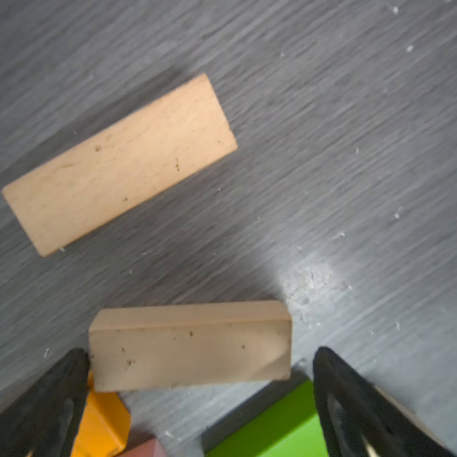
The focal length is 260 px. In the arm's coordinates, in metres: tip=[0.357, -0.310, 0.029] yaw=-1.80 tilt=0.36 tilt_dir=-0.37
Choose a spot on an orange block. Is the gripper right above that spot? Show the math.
Orange block: pixel (101, 440)
Where the gripper would land: (194, 365)
Offset right in the picture ~ -0.036 m
Offset up in the picture ~ -0.029 m
Picture right, in the arm's axes = (cos(yaw), sin(yaw)) = (cos(-1.80), sin(-1.80)) = (-0.227, -0.974)
Picture up, in the arm's axes = (-sin(yaw), cos(yaw)) = (0.974, -0.227)
Move = offset right * picture right + offset up * picture up = -0.036 * (-0.227, -0.974) + (-0.029) * (0.974, -0.227) = (-0.020, 0.042) m
Target = tip + move = (0.357, -0.310) + (-0.020, 0.042) = (0.337, -0.268) m
Length of the move = sqrt((-0.020)**2 + 0.042**2) = 0.047 m
Lined up (within 0.02 m)? 0.047 >= 0.02, so no
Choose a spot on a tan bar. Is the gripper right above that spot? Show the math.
Tan bar: pixel (174, 137)
Where the gripper would land: (194, 365)
Offset right in the picture ~ -0.006 m
Offset up in the picture ~ 0.076 m
Picture right, in the arm's axes = (cos(yaw), sin(yaw)) = (cos(-1.80), sin(-1.80)) = (-0.227, -0.974)
Picture up, in the arm's axes = (-sin(yaw), cos(yaw)) = (0.974, -0.227)
Move = offset right * picture right + offset up * picture up = -0.006 * (-0.227, -0.974) + 0.076 * (0.974, -0.227) = (0.075, -0.011) m
Target = tip + move = (0.357, -0.310) + (0.075, -0.011) = (0.432, -0.321) m
Length of the move = sqrt(0.075**2 + (-0.011)**2) = 0.076 m
Lined up (within 0.02 m)? 0.076 >= 0.02, so no
